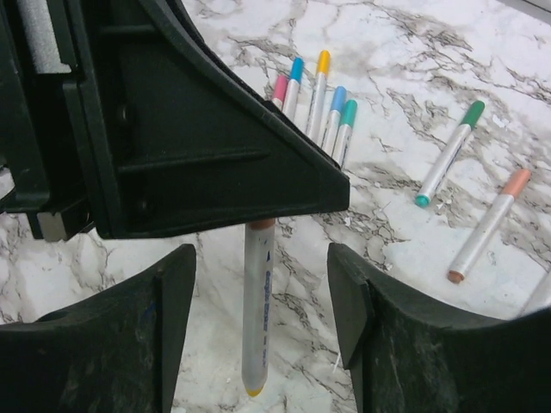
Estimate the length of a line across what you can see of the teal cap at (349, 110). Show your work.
Physical span ~ 2.8 cm
Edge pixels: (346, 124), (352, 99)
Span in the image = sqrt((352 - 346)**2 + (124 - 99)**2) = 26 px
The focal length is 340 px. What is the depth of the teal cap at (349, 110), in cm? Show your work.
Distance from the camera = focal length * physical span / span in the image = 340 * 2.8 / 26 = 36.6 cm
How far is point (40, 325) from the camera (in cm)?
6.8
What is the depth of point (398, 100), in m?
0.354
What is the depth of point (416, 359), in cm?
6.2
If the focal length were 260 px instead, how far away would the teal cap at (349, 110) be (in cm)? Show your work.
Distance from the camera = focal length * physical span / span in the image = 260 * 2.8 / 26 = 28.0 cm
